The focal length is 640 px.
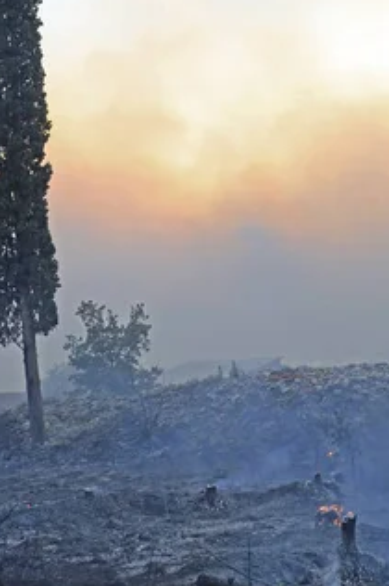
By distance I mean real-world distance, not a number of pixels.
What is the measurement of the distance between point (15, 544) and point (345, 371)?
57.9 ft

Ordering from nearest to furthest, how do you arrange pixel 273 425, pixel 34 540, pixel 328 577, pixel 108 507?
1. pixel 328 577
2. pixel 34 540
3. pixel 108 507
4. pixel 273 425

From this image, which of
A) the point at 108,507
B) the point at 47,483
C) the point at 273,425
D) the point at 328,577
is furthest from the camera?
the point at 273,425

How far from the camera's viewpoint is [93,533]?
1410 centimetres

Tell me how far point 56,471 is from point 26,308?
288 inches

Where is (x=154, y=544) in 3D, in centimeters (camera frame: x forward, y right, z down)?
(1307, -81, 515)

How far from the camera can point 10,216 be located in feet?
84.5

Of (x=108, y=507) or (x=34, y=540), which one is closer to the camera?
(x=34, y=540)

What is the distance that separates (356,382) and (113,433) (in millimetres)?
9927

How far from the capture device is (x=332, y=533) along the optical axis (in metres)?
12.9

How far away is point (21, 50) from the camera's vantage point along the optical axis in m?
26.0

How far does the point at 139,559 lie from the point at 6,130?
1887cm

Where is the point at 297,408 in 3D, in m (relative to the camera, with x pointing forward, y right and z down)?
(24.11, 3.89, 4.40)

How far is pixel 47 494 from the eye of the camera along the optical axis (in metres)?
17.6

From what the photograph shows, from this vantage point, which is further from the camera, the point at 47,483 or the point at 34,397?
the point at 34,397

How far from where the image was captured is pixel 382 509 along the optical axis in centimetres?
1581

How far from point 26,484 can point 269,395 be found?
10.2 m

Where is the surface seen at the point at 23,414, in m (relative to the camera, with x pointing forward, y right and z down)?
(29.18, -7.73, 5.52)

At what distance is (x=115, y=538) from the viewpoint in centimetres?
1364

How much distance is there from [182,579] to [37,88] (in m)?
21.3

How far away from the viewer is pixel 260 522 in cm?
1439

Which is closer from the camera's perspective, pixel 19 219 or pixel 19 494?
pixel 19 494

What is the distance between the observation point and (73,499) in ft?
54.3
